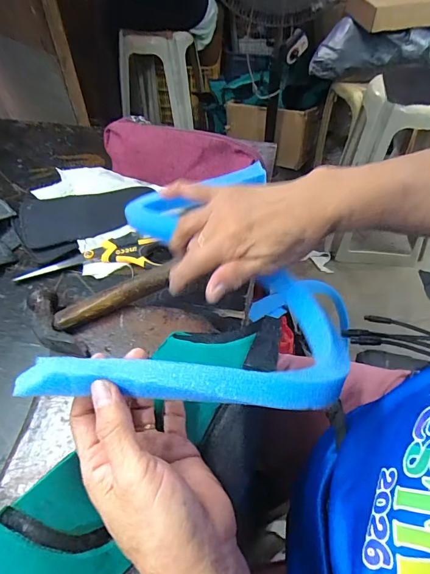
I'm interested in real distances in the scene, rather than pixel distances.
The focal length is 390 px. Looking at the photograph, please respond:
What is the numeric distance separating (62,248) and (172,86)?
1462mm

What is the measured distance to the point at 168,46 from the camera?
1524 millimetres

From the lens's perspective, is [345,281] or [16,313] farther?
[345,281]

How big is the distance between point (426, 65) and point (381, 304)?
79.5 centimetres

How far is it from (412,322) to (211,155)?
3.619ft

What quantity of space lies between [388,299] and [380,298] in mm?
26

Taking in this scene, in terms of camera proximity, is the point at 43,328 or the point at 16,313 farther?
the point at 16,313

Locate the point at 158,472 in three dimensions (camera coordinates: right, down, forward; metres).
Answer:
(-0.030, 0.099, 0.207)

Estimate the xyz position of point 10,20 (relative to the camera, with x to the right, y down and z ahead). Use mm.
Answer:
(-685, -893, 1303)

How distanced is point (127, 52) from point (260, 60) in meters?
0.67

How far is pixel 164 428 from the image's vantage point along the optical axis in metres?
0.28

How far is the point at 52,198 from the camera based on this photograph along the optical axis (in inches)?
20.42

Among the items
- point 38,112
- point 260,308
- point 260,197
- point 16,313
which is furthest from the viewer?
point 38,112

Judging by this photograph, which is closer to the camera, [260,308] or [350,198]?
[350,198]

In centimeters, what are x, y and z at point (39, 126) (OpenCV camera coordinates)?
(-29.2, -26.7, 64.6)

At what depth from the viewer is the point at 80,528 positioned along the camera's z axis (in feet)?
0.74

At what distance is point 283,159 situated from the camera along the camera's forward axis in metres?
1.68

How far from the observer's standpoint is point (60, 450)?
297 millimetres

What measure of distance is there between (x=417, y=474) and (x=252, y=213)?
0.20 metres

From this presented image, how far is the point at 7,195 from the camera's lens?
1.760ft

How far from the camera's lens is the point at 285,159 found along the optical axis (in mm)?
1682

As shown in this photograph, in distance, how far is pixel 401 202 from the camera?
322mm

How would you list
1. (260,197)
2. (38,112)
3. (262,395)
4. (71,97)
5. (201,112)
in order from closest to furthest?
(262,395) < (260,197) < (71,97) < (38,112) < (201,112)
